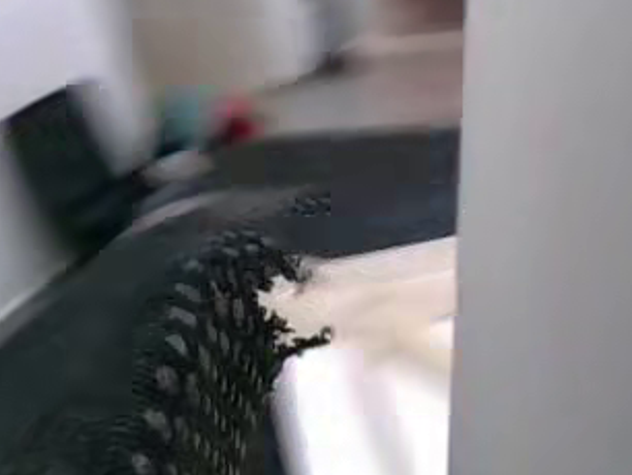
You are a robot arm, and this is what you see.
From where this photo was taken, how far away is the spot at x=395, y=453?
Maybe 17.4 inches.
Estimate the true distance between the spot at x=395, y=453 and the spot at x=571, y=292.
They're about 16.0 inches apart.
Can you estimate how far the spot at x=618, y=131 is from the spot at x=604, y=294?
It comes to 0.4 inches.
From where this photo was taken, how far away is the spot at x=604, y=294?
2.0 inches or so.
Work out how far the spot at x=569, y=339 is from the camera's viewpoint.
2.1 inches.
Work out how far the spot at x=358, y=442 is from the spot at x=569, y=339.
Around 16.2 inches.
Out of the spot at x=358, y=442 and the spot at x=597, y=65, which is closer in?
The spot at x=597, y=65 is closer to the camera.
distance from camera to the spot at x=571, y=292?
It's about 2.1 inches away.
